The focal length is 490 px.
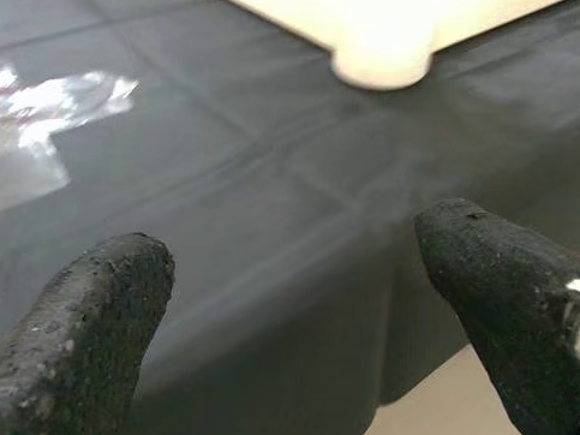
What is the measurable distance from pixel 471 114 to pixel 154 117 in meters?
0.172

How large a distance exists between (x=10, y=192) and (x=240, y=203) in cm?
10.5

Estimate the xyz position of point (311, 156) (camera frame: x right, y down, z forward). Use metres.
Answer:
(0.010, -0.029, 0.232)

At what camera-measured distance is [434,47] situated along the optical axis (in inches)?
11.51

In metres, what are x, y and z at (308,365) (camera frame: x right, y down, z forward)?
(0.007, 0.058, 0.187)

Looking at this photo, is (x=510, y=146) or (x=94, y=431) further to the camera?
(x=510, y=146)

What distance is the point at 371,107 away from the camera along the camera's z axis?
0.859 ft

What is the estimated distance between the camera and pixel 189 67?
29.6 centimetres

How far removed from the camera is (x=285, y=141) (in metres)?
0.240

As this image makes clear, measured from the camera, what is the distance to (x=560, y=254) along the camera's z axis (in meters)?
0.071

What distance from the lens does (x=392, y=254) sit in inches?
7.77

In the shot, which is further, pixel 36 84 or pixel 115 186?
pixel 36 84

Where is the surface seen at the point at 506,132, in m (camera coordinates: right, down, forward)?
(0.112, -0.044, 0.246)

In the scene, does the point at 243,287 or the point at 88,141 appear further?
the point at 88,141

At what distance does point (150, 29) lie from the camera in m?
0.338

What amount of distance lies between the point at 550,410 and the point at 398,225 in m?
0.137

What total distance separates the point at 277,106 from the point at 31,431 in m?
0.226

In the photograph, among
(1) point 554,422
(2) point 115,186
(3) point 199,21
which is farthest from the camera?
(3) point 199,21

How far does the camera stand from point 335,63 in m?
0.283

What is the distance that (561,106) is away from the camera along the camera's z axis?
263 millimetres

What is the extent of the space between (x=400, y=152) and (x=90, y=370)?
0.642 feet

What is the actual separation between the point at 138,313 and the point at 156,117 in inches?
7.52

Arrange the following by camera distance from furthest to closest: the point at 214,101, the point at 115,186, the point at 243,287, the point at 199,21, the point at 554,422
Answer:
1. the point at 199,21
2. the point at 214,101
3. the point at 115,186
4. the point at 243,287
5. the point at 554,422
